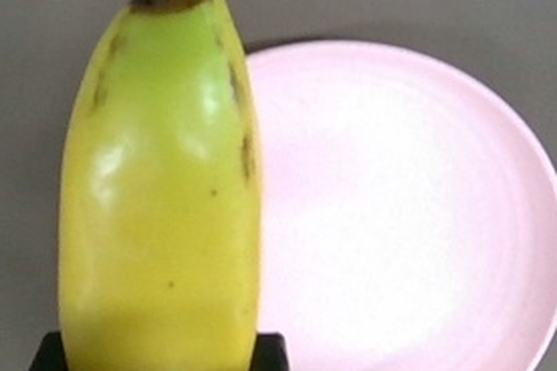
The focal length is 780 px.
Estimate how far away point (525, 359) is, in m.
0.316
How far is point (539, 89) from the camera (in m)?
0.311
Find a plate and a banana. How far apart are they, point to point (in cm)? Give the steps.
Plate: at (412, 228), depth ≈ 31.7 cm
Banana: at (160, 269), depth ≈ 12.6 cm
Offset in the image plane ≈ 9.3 cm
Depth offset = 31.7 - 12.6 = 19.1 cm
Straight-line distance = √(offset in the image plane² + depth offset²) = √(9.3² + 19.1²) = 21.2 cm
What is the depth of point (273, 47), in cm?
30.2
